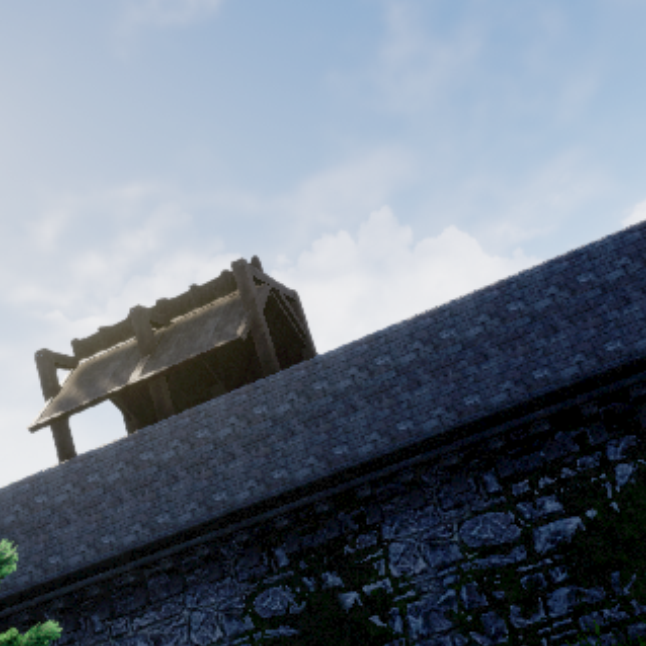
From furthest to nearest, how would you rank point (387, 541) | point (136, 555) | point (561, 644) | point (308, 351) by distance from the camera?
point (308, 351)
point (136, 555)
point (387, 541)
point (561, 644)

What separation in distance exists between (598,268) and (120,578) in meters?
12.9

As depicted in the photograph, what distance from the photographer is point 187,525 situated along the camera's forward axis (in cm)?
1473

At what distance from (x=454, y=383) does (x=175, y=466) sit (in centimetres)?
670

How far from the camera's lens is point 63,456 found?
1760cm

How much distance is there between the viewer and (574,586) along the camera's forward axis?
38.2 feet

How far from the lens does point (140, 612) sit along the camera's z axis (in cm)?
1534

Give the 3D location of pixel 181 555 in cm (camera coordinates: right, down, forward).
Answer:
(-323, 545, 1525)

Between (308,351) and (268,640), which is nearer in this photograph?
(268,640)

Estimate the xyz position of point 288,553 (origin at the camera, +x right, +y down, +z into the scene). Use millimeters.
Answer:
(-741, 5081, 13997)

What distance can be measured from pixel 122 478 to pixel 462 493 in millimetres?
7960

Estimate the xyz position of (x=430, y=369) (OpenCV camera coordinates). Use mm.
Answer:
(2251, 999, 13333)

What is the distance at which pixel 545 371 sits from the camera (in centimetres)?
1236

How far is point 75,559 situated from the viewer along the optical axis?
620 inches

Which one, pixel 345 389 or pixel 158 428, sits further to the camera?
pixel 158 428

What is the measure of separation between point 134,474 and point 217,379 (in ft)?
14.9

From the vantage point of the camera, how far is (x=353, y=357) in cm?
1409

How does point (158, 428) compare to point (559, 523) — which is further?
point (158, 428)

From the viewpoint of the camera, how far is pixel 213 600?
1467 centimetres

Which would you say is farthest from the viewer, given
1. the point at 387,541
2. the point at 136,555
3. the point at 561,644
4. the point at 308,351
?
the point at 308,351

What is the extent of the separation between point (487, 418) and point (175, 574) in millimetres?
8059

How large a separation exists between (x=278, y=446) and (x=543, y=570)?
20.4 feet

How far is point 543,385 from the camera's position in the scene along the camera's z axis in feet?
40.4
